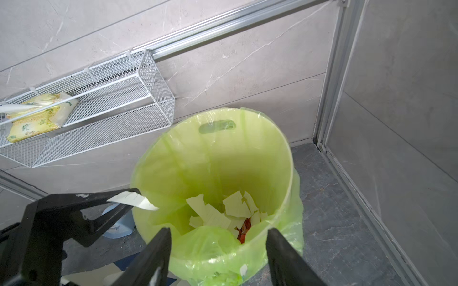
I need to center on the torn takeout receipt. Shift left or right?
Left
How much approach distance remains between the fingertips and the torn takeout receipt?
Roughly 0.066m
